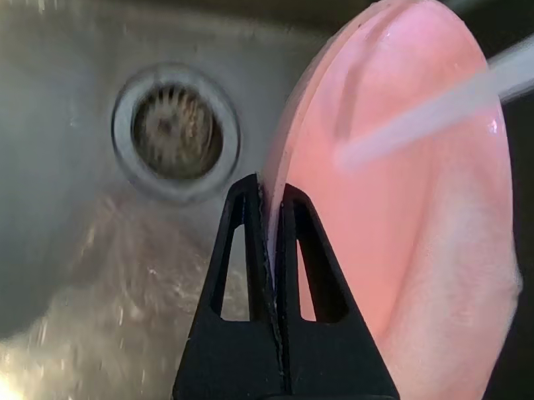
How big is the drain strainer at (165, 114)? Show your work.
True span ≈ 11.6 cm
Endpoints: (144, 71), (205, 194)
Apparent span = sqrt((205 - 144)^2 + (194 - 71)^2) = 137 px
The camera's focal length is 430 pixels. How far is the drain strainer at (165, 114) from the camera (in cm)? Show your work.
Depth = focal length * true span / apparent span = 430 * 11.6 / 137 = 36.4 cm
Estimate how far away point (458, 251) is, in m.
0.212
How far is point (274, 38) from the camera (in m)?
0.404
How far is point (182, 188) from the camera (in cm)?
36.9
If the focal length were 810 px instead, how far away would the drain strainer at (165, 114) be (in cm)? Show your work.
Depth = focal length * true span / apparent span = 810 * 11.6 / 137 = 68.6 cm
